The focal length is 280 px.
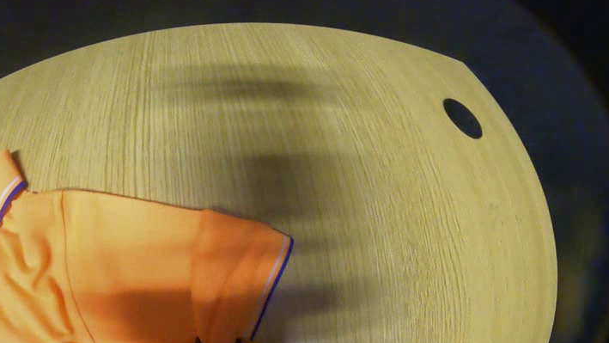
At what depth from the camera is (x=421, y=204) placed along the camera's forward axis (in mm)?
186

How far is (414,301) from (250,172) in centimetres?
13.6

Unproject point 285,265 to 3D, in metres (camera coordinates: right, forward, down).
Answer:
(-0.009, 0.139, 0.055)

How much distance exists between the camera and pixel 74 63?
0.182 meters

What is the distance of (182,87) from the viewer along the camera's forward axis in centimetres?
18.5

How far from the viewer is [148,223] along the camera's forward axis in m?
0.127

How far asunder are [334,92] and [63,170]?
0.209 meters

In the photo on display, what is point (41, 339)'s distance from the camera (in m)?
0.069

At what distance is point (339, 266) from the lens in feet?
0.479

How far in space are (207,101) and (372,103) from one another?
5.15 inches

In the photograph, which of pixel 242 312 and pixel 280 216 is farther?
pixel 280 216

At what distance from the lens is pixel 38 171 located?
12.3 cm

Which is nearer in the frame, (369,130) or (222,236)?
(222,236)

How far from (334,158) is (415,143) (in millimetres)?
81

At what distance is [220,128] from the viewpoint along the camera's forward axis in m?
0.172

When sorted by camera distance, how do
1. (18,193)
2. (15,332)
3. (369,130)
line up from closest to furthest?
(15,332)
(18,193)
(369,130)

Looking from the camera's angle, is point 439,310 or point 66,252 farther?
point 439,310

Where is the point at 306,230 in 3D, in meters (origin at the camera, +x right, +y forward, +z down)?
(0.002, 0.152, 0.037)

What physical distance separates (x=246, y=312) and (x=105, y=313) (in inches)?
2.91

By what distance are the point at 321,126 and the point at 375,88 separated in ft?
0.290

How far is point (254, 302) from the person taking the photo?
12.0 centimetres

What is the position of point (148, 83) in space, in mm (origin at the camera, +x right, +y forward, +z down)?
(-111, 181, -84)

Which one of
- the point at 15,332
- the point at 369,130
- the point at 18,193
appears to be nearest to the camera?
the point at 15,332
